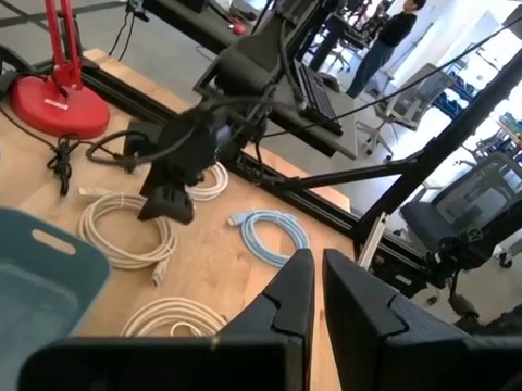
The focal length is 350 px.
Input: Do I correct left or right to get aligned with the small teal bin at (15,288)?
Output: Left.
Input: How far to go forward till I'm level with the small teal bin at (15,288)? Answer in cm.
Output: 22.9 centimeters.
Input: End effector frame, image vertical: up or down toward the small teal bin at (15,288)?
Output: Down.
